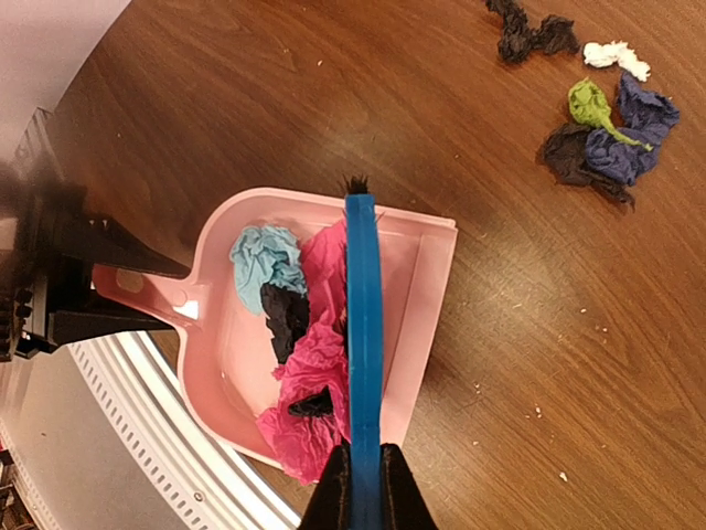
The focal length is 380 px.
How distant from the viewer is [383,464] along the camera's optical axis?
0.257 ft

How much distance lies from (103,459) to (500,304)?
0.454 metres

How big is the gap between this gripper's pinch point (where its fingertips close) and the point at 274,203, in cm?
13.5

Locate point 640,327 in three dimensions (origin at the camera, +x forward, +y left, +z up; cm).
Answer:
(21.0, -19.9, -4.6)

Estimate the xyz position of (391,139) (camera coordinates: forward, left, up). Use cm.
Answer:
(26.5, -2.4, 9.0)

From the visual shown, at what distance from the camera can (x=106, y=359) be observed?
1.074 ft

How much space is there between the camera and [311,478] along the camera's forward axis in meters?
0.159

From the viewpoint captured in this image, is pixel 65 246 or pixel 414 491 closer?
pixel 414 491

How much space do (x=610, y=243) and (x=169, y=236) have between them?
362 millimetres

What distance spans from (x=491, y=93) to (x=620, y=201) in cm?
12.4

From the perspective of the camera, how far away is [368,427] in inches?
3.38

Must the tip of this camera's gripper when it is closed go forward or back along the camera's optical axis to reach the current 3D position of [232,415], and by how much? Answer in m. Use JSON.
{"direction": "forward", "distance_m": 0.106}

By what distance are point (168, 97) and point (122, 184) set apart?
0.104 metres

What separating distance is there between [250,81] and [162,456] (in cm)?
36.9

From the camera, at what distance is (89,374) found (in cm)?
33.5

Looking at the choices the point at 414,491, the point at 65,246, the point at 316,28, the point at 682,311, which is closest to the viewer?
the point at 414,491

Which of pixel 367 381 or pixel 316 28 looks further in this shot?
pixel 316 28

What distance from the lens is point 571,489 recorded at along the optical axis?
0.213 meters

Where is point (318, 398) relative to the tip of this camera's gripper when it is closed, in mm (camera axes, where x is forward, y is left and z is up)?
(66, 19, -5)

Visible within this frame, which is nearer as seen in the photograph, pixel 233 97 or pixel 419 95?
pixel 419 95

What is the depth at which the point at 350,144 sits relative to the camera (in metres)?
0.273

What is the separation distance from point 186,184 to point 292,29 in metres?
0.174

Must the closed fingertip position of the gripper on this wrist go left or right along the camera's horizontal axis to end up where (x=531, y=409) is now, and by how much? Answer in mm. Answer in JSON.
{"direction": "right", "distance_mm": 118}

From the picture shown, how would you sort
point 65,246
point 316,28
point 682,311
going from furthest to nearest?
1. point 316,28
2. point 682,311
3. point 65,246

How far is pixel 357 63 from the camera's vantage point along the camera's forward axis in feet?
0.908

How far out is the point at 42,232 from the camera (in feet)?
0.483

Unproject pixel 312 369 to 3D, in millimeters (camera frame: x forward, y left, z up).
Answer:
(156, 20, -46)
